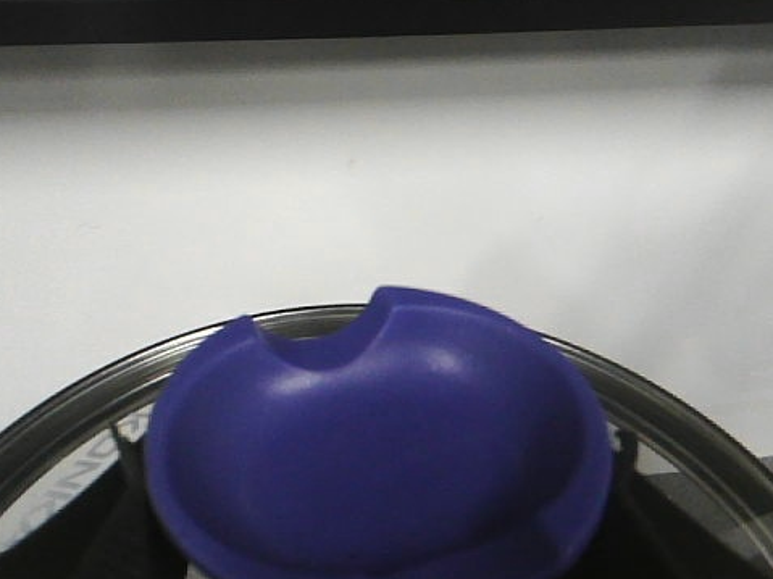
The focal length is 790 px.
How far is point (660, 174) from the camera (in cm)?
43.2
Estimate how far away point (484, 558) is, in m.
0.09
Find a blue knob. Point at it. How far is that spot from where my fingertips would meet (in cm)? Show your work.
Where the fingertips would meet: at (374, 481), depth ≈ 11.6 cm
Blue knob: at (392, 473), depth ≈ 10.6 cm
Ahead = object depth − fingertip depth = 10.6 − 11.6 = -1.0 cm
Right of the fingertips ≈ 0.3 cm
Down from the fingertips ≈ -0.4 cm
Distance = √(ahead² + right² + down²) = √((-1.0)² + 0.3² + (-0.4)²) = 1.1 cm
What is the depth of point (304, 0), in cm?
30.7
